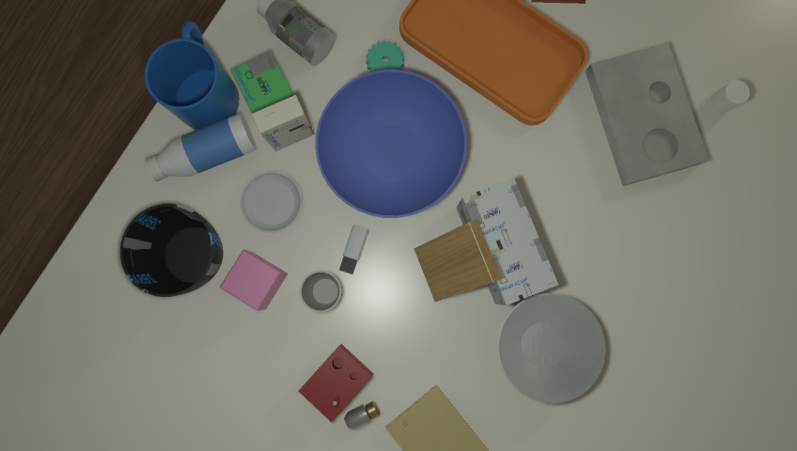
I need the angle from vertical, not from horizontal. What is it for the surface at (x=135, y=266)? 6 degrees
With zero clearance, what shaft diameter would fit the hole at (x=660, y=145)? 4.3 cm
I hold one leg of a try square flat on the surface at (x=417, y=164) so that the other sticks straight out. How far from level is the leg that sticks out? 85 degrees
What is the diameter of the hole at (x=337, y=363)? 1.4 cm
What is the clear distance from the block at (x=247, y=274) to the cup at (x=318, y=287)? 2.7 cm
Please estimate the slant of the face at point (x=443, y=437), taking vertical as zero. 90 degrees
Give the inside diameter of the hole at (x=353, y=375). 0.9 cm
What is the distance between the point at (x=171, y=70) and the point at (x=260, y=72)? 10.4 cm
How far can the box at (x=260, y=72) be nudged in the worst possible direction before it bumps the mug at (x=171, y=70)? 0.4 cm
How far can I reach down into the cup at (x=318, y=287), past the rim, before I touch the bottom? 4.7 cm
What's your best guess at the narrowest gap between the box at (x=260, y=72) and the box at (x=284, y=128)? 2.2 cm
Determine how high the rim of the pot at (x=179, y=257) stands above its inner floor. 8.7 cm
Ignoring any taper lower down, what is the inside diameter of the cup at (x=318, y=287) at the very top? 4.3 cm
